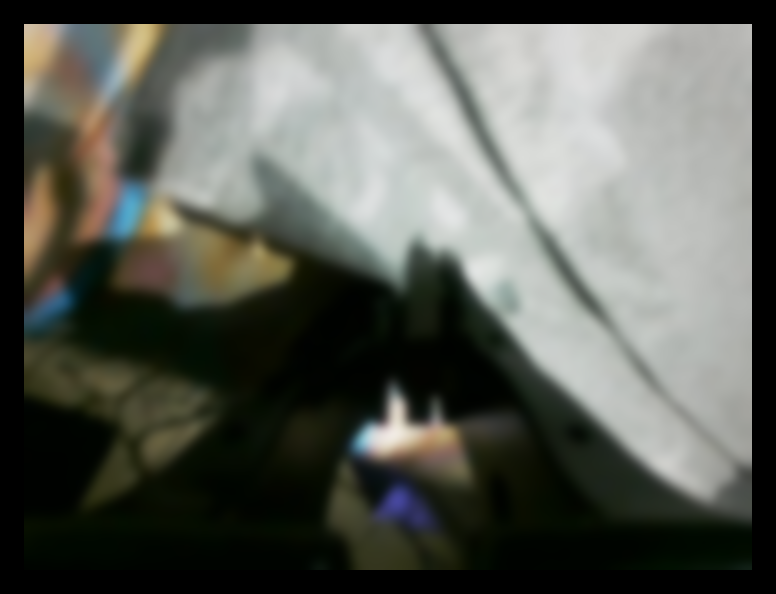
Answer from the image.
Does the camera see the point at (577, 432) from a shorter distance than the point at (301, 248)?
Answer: Yes
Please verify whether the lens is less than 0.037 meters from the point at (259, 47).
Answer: No
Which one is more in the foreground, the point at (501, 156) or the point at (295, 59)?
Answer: It's the point at (295, 59).
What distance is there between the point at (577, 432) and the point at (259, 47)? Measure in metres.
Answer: Just about 0.097 meters.
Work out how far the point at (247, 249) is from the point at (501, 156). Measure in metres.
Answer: Estimated: 0.076 meters.
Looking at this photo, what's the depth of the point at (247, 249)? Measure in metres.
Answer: It's 0.104 meters away.
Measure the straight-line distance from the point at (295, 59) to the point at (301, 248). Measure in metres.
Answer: 0.043 meters
